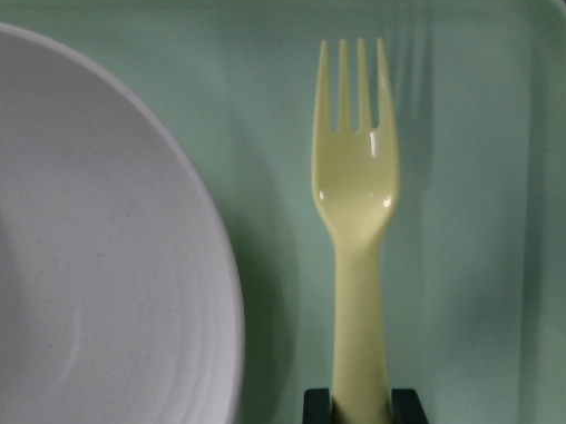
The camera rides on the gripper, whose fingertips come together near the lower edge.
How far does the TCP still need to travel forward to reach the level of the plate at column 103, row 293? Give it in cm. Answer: 2
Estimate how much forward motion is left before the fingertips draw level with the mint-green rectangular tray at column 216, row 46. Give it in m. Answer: 0.03
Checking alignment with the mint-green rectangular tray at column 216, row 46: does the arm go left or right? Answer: left
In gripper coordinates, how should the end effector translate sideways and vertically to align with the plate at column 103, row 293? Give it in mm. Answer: 89 to the left; 36 up
